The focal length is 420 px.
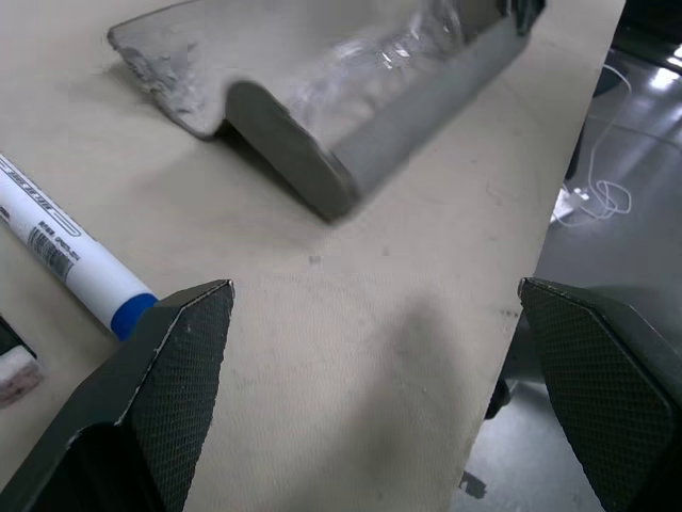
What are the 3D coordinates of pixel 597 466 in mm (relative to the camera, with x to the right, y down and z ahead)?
(44, 36, 71)

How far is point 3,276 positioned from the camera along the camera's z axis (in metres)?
0.10

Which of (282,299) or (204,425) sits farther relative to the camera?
(282,299)

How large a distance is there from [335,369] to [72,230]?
72 mm

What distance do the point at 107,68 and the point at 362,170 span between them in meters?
0.10

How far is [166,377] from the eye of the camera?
0.07 meters

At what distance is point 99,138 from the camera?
133 millimetres

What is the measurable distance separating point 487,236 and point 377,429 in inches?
3.03

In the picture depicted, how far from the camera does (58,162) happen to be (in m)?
0.12

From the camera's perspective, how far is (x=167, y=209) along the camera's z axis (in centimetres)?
12.2

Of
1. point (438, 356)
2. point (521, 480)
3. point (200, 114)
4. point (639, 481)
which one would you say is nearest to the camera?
point (639, 481)

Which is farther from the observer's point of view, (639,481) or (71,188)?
(71,188)

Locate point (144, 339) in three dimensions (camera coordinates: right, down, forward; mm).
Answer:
(-32, 13, 68)

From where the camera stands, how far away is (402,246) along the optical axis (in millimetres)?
130

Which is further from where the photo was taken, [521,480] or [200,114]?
[521,480]

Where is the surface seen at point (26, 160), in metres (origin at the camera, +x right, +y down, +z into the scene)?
(-0.093, -0.029, 0.122)

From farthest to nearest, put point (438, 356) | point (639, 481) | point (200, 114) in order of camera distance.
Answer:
point (200, 114) > point (438, 356) > point (639, 481)

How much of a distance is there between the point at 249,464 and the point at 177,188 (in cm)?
8.3

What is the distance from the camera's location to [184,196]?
126 mm

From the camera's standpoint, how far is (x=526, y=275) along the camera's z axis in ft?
0.43

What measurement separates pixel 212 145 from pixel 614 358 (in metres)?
0.13

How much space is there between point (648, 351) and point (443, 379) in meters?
0.05

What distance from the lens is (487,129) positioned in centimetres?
18.1
